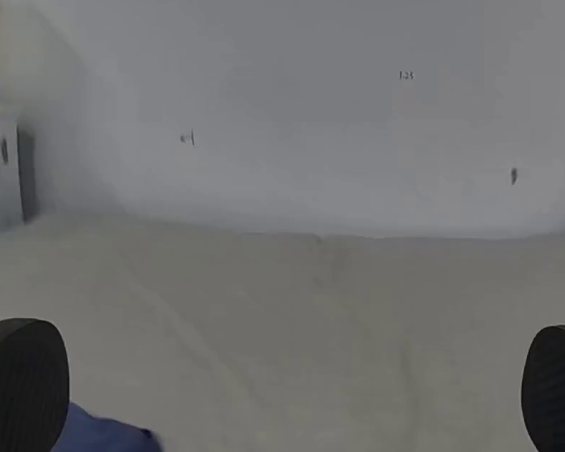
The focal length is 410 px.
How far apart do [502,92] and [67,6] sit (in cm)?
145.4

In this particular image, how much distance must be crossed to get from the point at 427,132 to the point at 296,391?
2.729 feet

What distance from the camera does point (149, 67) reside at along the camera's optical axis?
115.6 cm

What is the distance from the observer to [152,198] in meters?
1.263

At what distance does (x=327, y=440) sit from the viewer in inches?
16.54

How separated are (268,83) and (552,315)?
0.917 m

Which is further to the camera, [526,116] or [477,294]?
[526,116]

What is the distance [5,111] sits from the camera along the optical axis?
1.088 meters

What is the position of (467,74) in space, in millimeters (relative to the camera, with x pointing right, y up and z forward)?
(524, 408, 1010)

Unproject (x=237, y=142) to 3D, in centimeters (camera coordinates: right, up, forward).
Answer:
(-13.3, 24.1, 116.9)

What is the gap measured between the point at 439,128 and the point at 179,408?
957 mm

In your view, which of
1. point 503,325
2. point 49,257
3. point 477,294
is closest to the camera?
point 503,325

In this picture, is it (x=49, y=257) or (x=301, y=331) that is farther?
(x=49, y=257)

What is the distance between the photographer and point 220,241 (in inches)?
41.03

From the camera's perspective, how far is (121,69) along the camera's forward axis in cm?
117.3

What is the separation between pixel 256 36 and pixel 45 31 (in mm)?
805

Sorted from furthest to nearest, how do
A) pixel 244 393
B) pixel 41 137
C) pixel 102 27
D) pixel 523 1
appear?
pixel 41 137, pixel 102 27, pixel 523 1, pixel 244 393

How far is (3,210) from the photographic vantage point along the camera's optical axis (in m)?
1.140

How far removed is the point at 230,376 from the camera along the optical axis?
528 mm

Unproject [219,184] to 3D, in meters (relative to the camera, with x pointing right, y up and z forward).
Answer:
(-0.189, 0.121, 1.211)

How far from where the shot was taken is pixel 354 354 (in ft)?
1.902

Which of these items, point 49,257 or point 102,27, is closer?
point 49,257

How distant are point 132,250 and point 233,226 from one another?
0.367 metres
